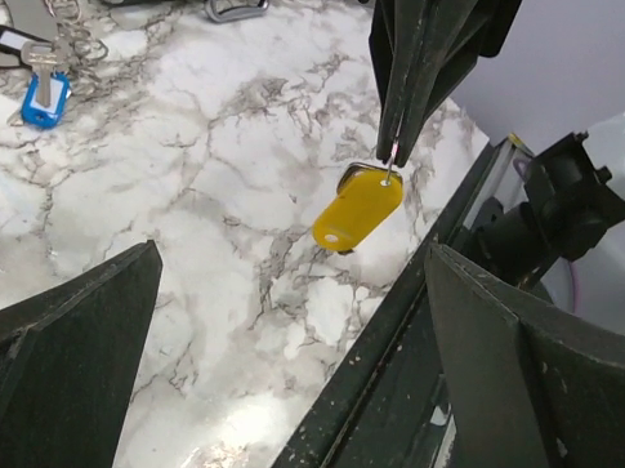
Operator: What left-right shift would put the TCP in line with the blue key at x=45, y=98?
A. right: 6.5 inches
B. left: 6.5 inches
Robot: B. left: 6.5 inches
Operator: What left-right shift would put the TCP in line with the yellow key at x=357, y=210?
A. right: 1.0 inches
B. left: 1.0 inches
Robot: A. right: 1.0 inches
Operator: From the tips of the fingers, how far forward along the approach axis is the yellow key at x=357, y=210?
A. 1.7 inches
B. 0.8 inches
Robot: A. 1.7 inches
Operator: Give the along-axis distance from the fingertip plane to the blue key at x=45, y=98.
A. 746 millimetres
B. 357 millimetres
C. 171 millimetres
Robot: C. 171 millimetres
